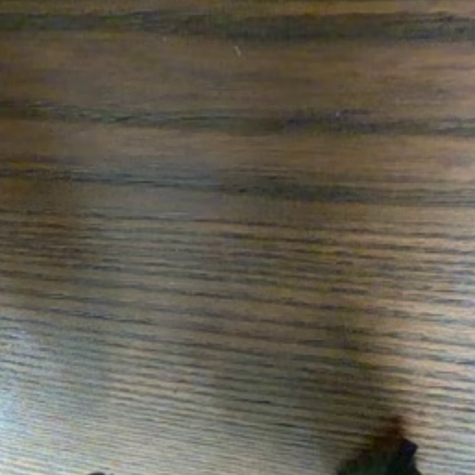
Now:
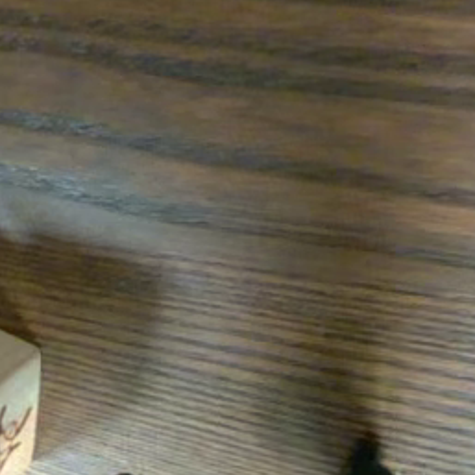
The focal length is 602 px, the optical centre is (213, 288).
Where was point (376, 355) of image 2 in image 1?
[124, 281]
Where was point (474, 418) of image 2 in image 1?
[220, 332]
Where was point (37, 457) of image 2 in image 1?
out of view
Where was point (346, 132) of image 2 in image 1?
[39, 65]
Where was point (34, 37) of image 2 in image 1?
out of view
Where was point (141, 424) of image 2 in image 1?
out of view
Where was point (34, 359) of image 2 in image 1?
out of view
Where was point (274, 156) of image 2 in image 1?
out of view
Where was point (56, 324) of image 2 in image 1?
out of view
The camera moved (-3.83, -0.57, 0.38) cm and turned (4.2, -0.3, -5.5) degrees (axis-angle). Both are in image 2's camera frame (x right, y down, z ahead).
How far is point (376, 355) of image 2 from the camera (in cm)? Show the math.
Same point in image 1: (124, 281)
Lens distortion: small
Corrected for the turn = (124, 281) rotated by (-4.2, 0.3, 5.5) degrees = (126, 317)
Parallax in x = 126 - 376 = -250 px
Pixels from centre = 126 - 213 = -87 px
Depth = (focal length * move right - pixels from centre * move ahead) / parallax = (602 * (-3.83) - (-87) * 0.38) / (-250) = (-2305.66 - (-33.06)) / (-250) = -2272.6 / (-250) = 9.1 cm
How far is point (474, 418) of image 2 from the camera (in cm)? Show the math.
Same point in image 1: (220, 332)
Lens distortion: small
Corrected for the turn = (220, 332) rotated by (-4.2, 0.3, 5.5) degrees = (217, 377)
Parallax in x = 217 - 474 = -257 px
Pixels from centre = 217 - 213 = 4 px
Depth = (focal length * move right - pixels from centre * move ahead) / parallax = (602 * (-3.83) - 4 * 0.38) / (-257) = (-2305.66 - 1.52) / (-257) = -2307.18 / (-257) = 9.0 cm
